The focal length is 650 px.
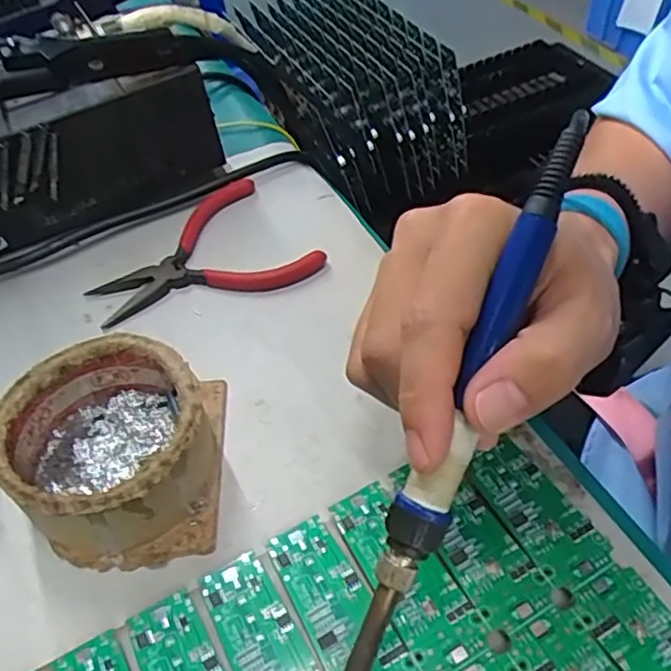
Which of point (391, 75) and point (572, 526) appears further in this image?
point (391, 75)

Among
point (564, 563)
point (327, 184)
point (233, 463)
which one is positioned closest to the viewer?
point (564, 563)

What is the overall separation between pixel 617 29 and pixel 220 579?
2.092 meters

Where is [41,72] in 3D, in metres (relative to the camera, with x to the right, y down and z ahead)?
(-0.147, -0.131, 0.319)

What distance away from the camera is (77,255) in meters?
0.373

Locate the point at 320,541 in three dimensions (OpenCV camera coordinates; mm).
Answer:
(-6, 82, 255)

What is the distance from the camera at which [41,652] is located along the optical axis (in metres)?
0.239

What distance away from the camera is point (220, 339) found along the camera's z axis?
0.334 metres

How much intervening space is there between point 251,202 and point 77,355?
16.8 cm

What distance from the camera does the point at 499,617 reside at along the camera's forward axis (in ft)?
0.771

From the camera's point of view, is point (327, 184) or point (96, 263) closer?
point (96, 263)

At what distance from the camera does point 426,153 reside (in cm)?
67.1

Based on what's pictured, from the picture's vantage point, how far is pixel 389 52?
0.619 m

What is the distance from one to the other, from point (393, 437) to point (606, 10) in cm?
202.3

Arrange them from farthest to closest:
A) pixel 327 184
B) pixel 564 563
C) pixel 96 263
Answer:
pixel 327 184 → pixel 96 263 → pixel 564 563

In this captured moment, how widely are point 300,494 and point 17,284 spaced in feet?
0.691

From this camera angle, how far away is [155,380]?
301mm

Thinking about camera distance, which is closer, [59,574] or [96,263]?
[59,574]

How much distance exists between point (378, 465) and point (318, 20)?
1.768 feet

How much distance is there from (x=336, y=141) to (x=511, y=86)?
1.167 ft

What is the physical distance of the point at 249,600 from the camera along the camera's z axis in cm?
24.2

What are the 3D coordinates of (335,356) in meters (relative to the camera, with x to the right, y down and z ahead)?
(0.000, 0.011, 0.323)

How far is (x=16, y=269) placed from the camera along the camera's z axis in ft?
1.193
